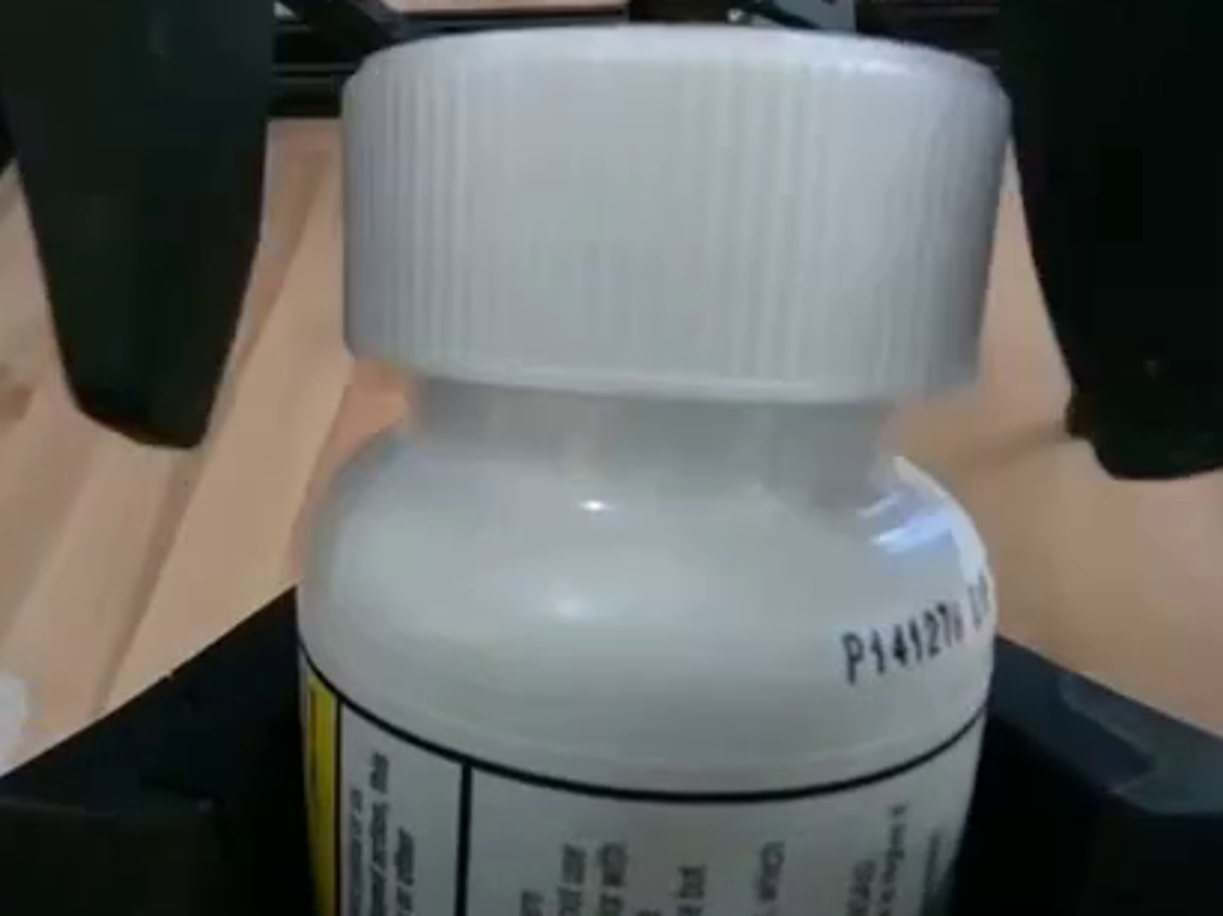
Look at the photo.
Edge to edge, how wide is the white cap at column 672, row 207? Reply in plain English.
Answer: The estimated width of the white cap at column 672, row 207 is 0.020 m.
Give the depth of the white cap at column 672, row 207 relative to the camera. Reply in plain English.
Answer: The depth of the white cap at column 672, row 207 is 0.054 m.
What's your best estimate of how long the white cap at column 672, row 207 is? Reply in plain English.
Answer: Physically, the white cap at column 672, row 207 is about 0.043 m in length.
